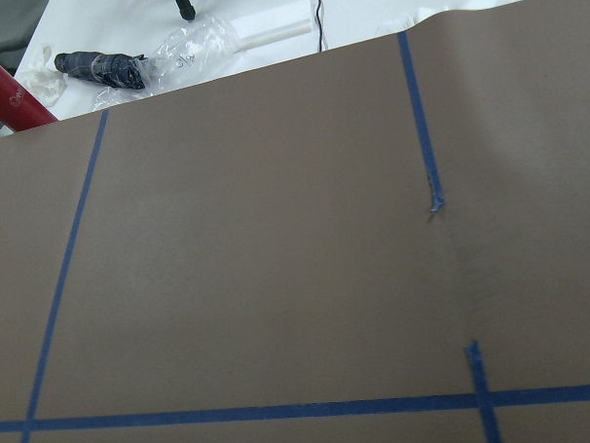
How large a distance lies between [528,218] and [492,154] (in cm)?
7.2

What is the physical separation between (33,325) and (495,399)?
0.44m

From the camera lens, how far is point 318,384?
0.35 meters

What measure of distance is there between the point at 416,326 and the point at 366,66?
0.996 ft

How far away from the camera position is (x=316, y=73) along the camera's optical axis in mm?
533

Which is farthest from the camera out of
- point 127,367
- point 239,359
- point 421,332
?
point 127,367

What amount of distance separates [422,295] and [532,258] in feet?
0.29

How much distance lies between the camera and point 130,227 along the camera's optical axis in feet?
1.63

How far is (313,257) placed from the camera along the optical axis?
41.2cm

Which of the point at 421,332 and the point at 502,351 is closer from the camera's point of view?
the point at 502,351

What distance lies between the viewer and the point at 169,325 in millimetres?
421

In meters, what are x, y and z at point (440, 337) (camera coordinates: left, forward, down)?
(-0.111, 0.346, 0.088)

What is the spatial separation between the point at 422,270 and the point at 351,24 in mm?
494

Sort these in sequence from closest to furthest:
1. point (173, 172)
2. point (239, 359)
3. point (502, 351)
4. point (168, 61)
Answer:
point (502, 351)
point (239, 359)
point (173, 172)
point (168, 61)

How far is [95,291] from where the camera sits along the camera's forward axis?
1.531ft

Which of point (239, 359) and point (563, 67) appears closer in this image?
point (239, 359)

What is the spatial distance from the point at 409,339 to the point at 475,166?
17.0 centimetres

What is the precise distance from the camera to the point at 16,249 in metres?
0.53

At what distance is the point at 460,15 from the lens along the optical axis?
51.1cm

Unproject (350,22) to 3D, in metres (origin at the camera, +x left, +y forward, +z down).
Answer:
(-0.089, 0.724, -0.317)

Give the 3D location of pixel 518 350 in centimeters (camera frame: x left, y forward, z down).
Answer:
(-16.0, 32.6, 9.3)

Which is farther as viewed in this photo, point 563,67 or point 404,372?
point 563,67

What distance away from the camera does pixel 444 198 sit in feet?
1.32
